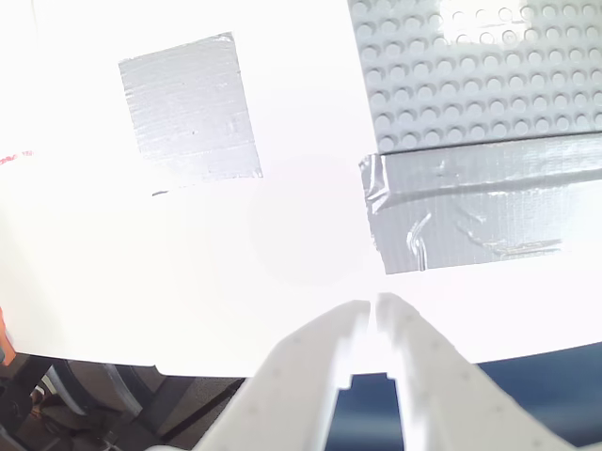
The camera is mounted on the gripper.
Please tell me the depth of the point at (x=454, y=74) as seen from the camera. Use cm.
17.1 cm

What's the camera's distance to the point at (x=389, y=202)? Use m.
0.194 m

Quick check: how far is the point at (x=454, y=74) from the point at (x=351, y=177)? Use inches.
2.6 in

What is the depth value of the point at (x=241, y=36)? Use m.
0.175 m

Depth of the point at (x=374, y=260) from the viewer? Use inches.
8.0 in

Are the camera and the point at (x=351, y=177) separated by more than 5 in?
yes

